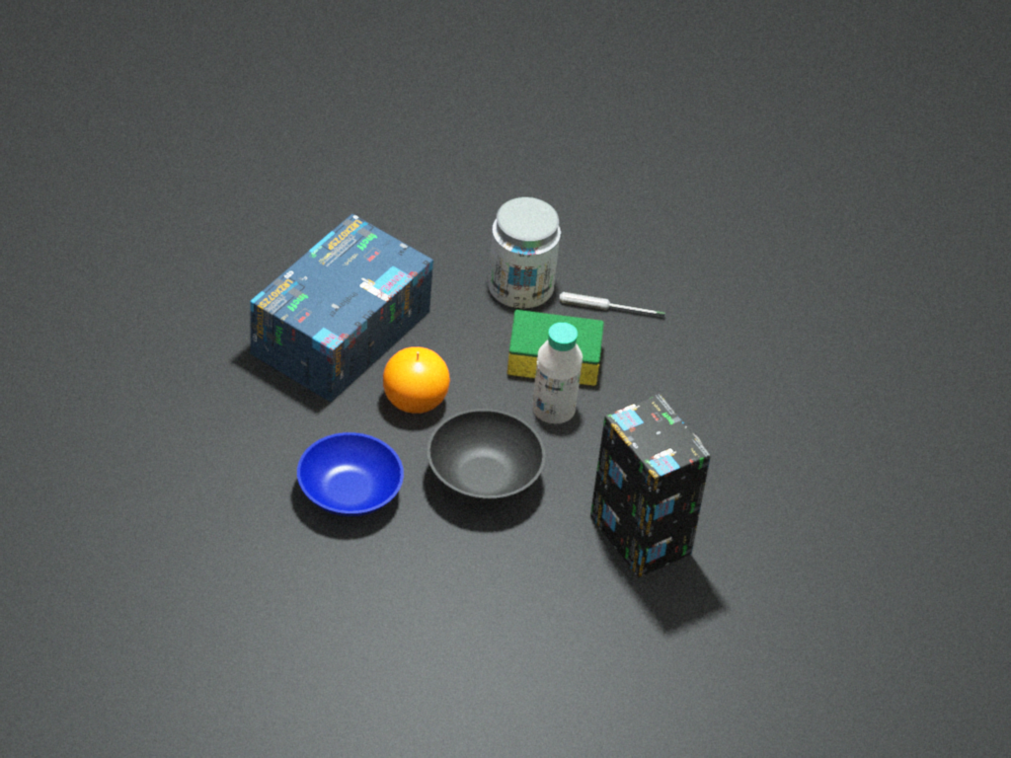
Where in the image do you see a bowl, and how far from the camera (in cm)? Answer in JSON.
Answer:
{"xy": [349, 474], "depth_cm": 278.8}

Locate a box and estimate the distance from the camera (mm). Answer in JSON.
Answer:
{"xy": [341, 307], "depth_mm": 2841}

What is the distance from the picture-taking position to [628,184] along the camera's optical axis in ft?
10.26

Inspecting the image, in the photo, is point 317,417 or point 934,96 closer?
point 317,417

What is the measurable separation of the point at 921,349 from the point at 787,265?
7.45 inches

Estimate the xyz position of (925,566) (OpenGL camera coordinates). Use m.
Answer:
(0.439, -0.195, -2.763)

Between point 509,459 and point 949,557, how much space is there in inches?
18.63

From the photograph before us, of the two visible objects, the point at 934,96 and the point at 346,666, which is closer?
the point at 346,666

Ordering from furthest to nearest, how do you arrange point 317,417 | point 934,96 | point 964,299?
point 934,96, point 964,299, point 317,417

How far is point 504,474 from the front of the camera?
280.3 cm

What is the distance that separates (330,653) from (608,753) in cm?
29.5

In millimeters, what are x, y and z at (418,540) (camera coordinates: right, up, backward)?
(-90, -167, -2739)

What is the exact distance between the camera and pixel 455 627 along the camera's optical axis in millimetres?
2666

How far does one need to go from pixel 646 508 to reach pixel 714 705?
206 mm

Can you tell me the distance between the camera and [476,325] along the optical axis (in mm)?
2954

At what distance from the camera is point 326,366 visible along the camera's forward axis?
282.4 centimetres

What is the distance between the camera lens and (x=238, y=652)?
8.615 feet

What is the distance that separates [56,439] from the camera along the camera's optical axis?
2798 millimetres

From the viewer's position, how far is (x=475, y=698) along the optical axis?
260.8 centimetres
